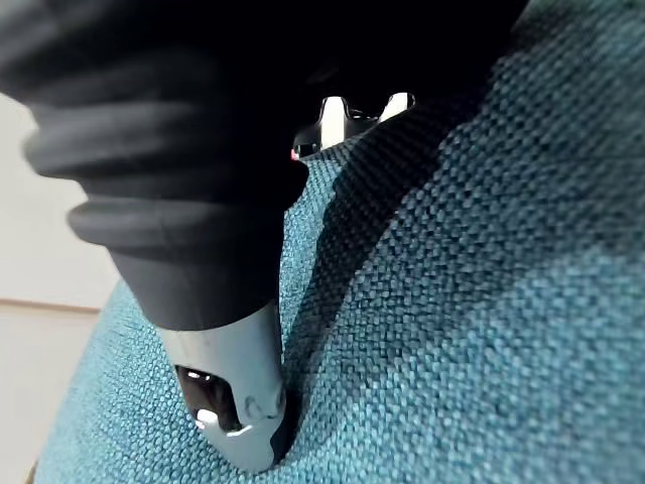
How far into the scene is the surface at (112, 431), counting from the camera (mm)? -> 115 millimeters.
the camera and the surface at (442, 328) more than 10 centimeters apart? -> Nope.
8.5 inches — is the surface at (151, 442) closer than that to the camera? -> Yep.
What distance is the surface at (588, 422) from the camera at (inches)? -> 2 inches.
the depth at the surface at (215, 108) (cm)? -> 4 centimeters.
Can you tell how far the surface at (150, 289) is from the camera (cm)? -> 6 centimeters.
